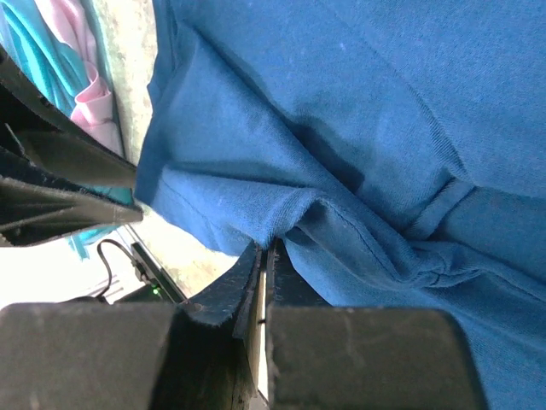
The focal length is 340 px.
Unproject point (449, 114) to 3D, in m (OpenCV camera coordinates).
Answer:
(0.054, -0.028, 0.105)

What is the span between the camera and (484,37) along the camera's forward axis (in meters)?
0.094

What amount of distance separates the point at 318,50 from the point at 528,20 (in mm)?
74

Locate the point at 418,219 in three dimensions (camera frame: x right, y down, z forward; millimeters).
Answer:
(54, 6, 130)

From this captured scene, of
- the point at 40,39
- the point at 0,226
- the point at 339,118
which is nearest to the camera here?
the point at 339,118

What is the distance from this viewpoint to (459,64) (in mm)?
100

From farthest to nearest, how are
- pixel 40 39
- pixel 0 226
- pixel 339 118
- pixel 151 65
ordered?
pixel 40 39
pixel 151 65
pixel 0 226
pixel 339 118

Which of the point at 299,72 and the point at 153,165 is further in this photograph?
the point at 153,165

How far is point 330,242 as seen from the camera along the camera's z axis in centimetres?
14.2

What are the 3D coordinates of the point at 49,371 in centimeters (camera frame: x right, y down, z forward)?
(-2.1, 1.5, 3.0)

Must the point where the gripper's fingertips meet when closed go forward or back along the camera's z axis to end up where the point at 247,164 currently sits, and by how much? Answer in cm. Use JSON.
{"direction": "forward", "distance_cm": 2.9}

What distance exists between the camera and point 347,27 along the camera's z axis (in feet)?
0.416

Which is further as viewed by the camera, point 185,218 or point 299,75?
point 185,218

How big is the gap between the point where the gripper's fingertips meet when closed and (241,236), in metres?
0.022

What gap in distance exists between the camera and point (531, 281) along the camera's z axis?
109 millimetres

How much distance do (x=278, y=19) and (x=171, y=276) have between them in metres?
0.377

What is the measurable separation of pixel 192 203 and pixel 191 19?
109 mm

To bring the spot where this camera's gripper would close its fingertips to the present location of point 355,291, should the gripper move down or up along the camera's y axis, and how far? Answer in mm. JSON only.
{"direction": "down", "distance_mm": 24}

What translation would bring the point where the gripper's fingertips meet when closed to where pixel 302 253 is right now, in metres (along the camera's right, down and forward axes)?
(0.017, 0.006, 0.019)

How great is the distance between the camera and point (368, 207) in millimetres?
144

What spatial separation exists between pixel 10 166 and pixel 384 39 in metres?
0.193

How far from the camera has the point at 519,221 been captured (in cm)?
10.7

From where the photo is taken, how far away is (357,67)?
0.129 m

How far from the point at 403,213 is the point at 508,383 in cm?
7.4

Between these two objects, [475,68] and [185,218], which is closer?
[475,68]

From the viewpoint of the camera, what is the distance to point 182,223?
0.222m
